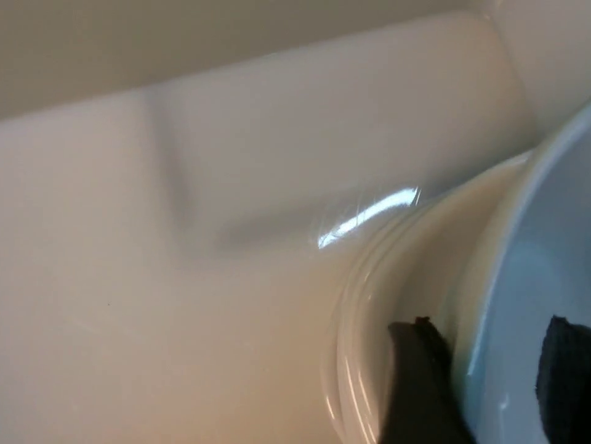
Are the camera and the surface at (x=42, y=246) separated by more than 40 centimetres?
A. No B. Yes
A
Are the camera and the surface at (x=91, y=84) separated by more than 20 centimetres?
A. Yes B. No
A
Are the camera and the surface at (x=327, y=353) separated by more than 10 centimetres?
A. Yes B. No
A
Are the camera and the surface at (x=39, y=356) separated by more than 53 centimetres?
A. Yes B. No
B
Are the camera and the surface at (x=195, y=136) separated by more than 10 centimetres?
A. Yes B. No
A
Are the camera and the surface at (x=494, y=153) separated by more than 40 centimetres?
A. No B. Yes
A
